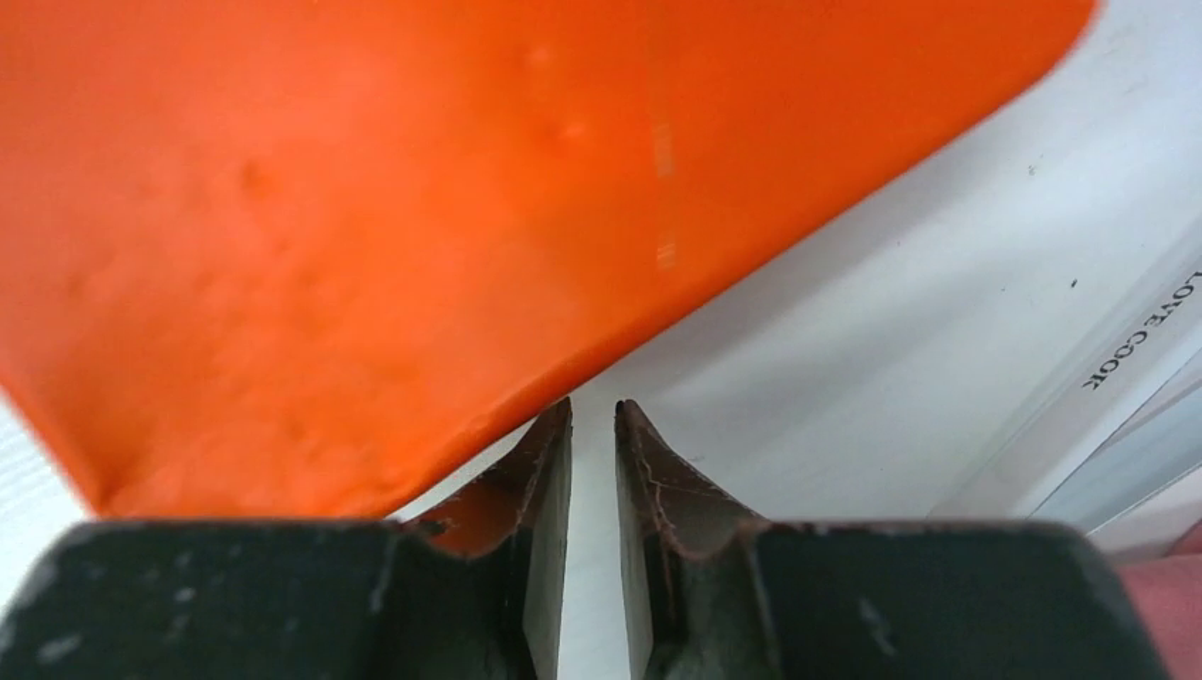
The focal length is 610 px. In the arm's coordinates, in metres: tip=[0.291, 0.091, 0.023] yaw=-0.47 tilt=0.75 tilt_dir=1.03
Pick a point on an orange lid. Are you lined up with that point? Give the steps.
Orange lid: pixel (369, 208)
Going straight down, the gripper lands at: (587, 395)
Error right in the picture ~ -0.036 m
Error up in the picture ~ 0.044 m
Picture right, in the arm's axes = (cos(yaw), sin(yaw)) = (cos(-0.47), sin(-0.47)) = (0.892, -0.453)
Picture up, in the arm's axes = (-sin(yaw), cos(yaw)) = (0.453, 0.892)
Move = error right * picture right + error up * picture up = -0.036 * (0.892, -0.453) + 0.044 * (0.453, 0.892) = (-0.012, 0.056) m
Target = tip + move = (0.291, 0.091) + (-0.012, 0.056) = (0.279, 0.147) m
Distance to move = sqrt((-0.012)**2 + 0.056**2) = 0.057 m
Lined up (within 0.02 m)? 0.057 >= 0.02, so no
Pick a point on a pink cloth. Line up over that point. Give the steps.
Pink cloth: pixel (1163, 581)
Going straight down, the gripper lands at: (587, 395)
Error right in the picture ~ 0.148 m
Error up in the picture ~ -0.047 m
Picture right, in the arm's axes = (cos(yaw), sin(yaw)) = (cos(-0.47), sin(-0.47)) = (0.892, -0.453)
Picture up, in the arm's axes = (-sin(yaw), cos(yaw)) = (0.453, 0.892)
Move = error right * picture right + error up * picture up = 0.148 * (0.892, -0.453) + (-0.047) * (0.453, 0.892) = (0.111, -0.109) m
Target = tip + move = (0.291, 0.091) + (0.111, -0.109) = (0.402, -0.018) m
Distance to move = sqrt(0.111**2 + (-0.109)**2) = 0.156 m
Already lined up (within 0.02 m)? 0.156 >= 0.02, so no
